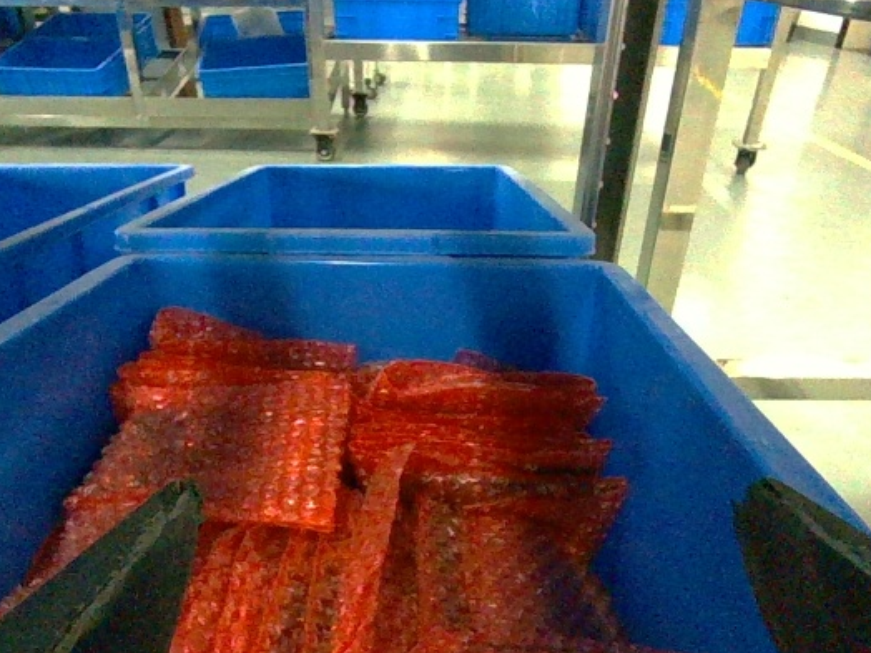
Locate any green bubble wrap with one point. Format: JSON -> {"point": null}
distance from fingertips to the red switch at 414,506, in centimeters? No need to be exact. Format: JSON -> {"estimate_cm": null}
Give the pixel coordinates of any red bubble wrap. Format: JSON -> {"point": [359, 500]}
